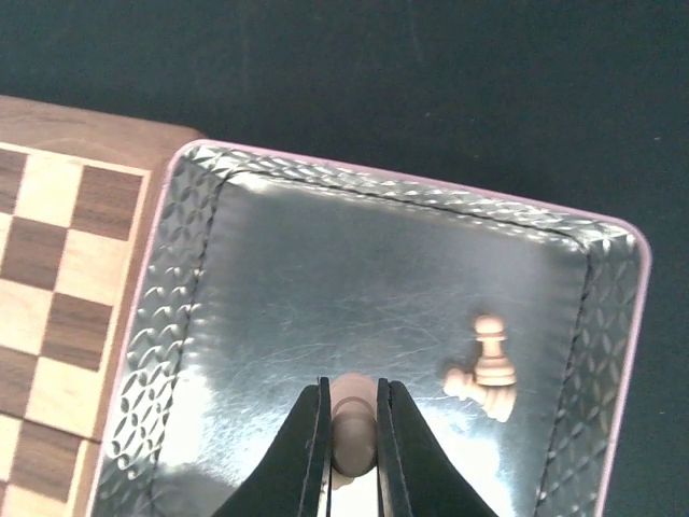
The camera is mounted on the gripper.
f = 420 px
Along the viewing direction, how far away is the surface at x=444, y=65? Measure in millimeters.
192 mm
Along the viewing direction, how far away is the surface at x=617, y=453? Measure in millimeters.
172 mm
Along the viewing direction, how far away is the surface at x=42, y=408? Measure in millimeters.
184 mm
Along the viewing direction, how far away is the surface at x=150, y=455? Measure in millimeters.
189 mm
